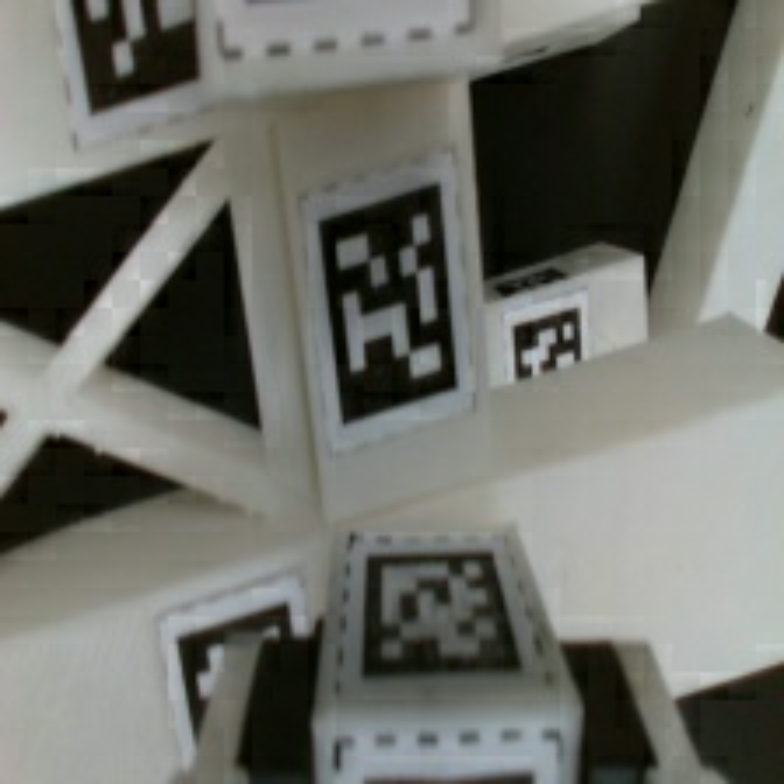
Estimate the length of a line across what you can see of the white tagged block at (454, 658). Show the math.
True size ≈ 2.9 cm
Opposite edges: (323, 658), (561, 658)
Size in the image = 561 - 323 = 238 px
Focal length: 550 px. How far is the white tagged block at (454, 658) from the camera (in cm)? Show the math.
Distance = focal length * true size / size in the image = 550 * 2.9 / 238 = 6.7 cm
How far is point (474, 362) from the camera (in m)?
0.094
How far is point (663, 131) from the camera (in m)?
0.186
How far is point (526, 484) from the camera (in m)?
0.097
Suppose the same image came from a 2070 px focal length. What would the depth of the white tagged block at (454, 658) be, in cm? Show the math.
Distance = focal length * true size / size in the image = 2070 * 2.9 / 238 = 25.2 cm
